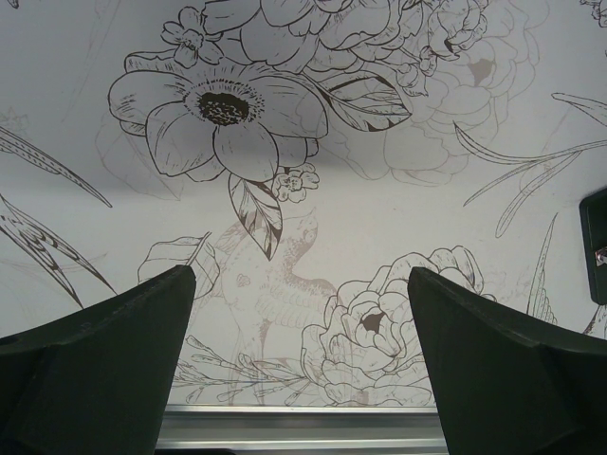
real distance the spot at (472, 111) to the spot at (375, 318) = 133 mm
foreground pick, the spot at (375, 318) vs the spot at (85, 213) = the spot at (85, 213)
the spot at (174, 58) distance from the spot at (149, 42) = 12 mm
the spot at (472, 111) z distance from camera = 193 mm
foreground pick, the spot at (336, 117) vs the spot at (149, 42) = the spot at (149, 42)
